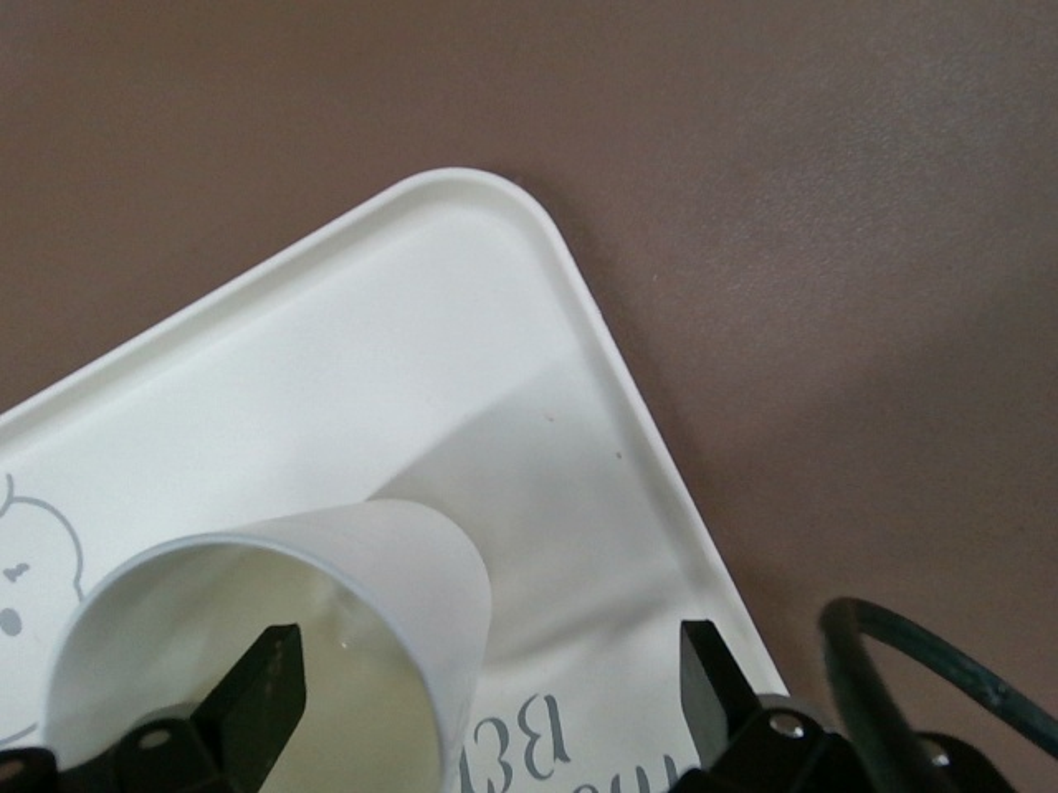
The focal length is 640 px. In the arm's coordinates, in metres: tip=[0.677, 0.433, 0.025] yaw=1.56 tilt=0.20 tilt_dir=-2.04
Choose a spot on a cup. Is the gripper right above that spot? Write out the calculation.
Cup: pixel (381, 579)
Spot straight below the gripper: (490, 631)
Offset right in the picture ≈ -0.011 m
Offset up in the picture ≈ 0.026 m
Picture right, in the arm's axes = (cos(yaw), sin(yaw)) = (cos(1.56), sin(1.56)) = (0.011, 1.000)
Picture up, in the arm's axes = (-sin(yaw), cos(yaw)) = (-1.000, 0.011)
Move = offset right × picture right + offset up × picture up = -0.011 × (0.011, 1.000) + 0.026 × (-1.000, 0.011) = (-0.026, -0.011) m
New position = tip + move = (0.677, 0.433) + (-0.026, -0.011) = (0.651, 0.422) m
Distance to move = √((-0.026)² + (-0.011)²) = 0.028 m
Lined up (within 0.02 m)? 0.028 ≥ 0.02, so no
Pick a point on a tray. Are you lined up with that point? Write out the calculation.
Tray: pixel (420, 354)
Spot straight below the gripper: (490, 631)
Offset right in the picture ≈ -0.025 m
Offset up in the picture ≈ 0.073 m
Picture right, in the arm's axes = (cos(yaw), sin(yaw)) = (cos(1.56), sin(1.56)) = (0.011, 1.000)
Picture up, in the arm's axes = (-sin(yaw), cos(yaw)) = (-1.000, 0.011)
Move = offset right × picture right + offset up × picture up = -0.025 × (0.011, 1.000) + 0.073 × (-1.000, 0.011) = (-0.073, -0.024) m
New position = tip + move = (0.677, 0.433) + (-0.073, -0.024) = (0.604, 0.409) m
Distance to move = √((-0.073)² + (-0.024)²) = 0.077 m
Lined up (within 0.02 m)? 0.077 ≥ 0.02, so no
